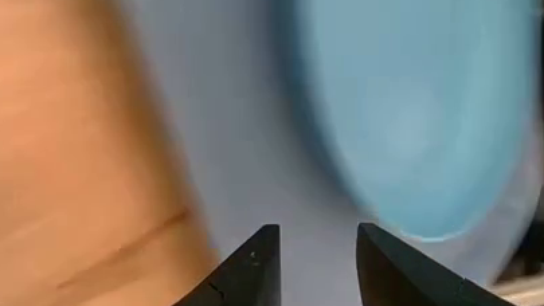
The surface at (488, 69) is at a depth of 35.6 centimeters.
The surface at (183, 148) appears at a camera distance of 16.7 centimeters.
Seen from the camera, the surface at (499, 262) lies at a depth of 40.6 centimeters.
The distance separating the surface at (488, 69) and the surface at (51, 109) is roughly 33.5 centimeters.
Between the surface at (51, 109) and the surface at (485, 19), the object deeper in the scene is the surface at (485, 19).
